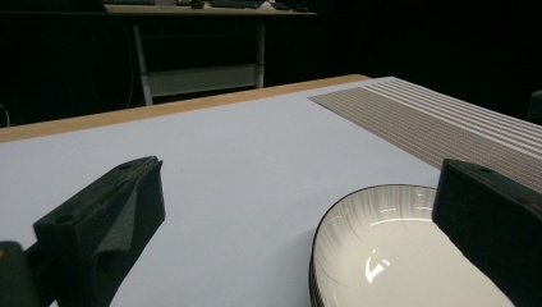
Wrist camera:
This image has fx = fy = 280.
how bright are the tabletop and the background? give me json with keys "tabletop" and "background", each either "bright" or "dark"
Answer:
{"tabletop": "bright", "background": "dark"}
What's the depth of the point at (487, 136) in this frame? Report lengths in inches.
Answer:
17.1 in
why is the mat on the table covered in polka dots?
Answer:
it isn't, the mat has stripes rather than polka dots.
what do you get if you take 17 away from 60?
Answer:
43
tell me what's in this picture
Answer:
a robot gripper's two dark jaws are over a white-covered table with pale, dark-rimmed dishes and a striped mat, and there's another desk in the dim background.
